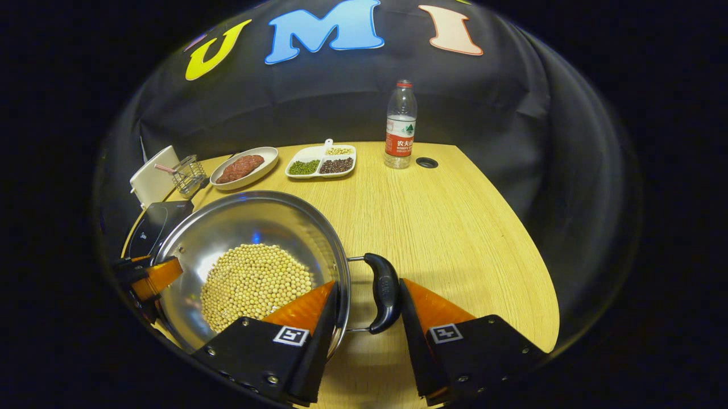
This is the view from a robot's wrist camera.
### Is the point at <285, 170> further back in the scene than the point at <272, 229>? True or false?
true

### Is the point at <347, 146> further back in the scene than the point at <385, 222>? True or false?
true

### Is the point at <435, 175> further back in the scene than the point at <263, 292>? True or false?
true

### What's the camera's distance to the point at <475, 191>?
33.5cm

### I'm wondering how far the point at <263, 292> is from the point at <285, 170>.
30.0cm

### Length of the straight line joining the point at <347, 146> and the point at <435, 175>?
24.5cm

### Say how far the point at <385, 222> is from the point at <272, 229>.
16.5cm

